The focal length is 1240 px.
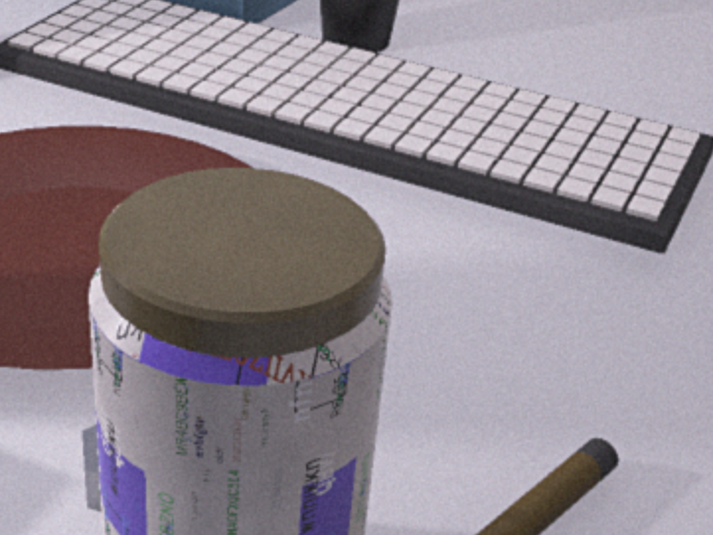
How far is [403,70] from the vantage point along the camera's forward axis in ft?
2.592

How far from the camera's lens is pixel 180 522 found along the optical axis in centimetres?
35.7

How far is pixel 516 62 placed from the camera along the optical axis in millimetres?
856

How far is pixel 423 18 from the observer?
35.81 inches

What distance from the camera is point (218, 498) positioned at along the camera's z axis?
0.349m

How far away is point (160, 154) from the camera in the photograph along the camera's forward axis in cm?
68.1

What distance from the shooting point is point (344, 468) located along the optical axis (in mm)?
363

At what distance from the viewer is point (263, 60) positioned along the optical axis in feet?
2.589
